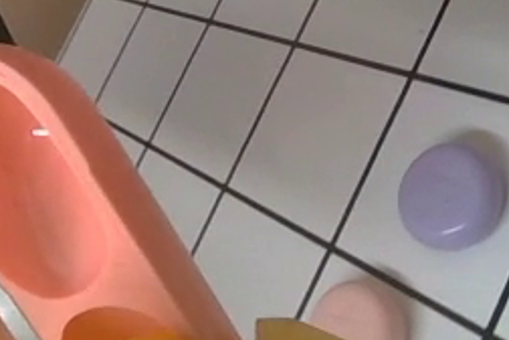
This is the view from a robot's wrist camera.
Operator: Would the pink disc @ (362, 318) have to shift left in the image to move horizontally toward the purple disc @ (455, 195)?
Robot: No.
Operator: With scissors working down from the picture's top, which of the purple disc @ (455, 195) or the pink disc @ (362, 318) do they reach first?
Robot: The purple disc.
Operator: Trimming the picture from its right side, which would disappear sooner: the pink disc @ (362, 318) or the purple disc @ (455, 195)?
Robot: The purple disc.
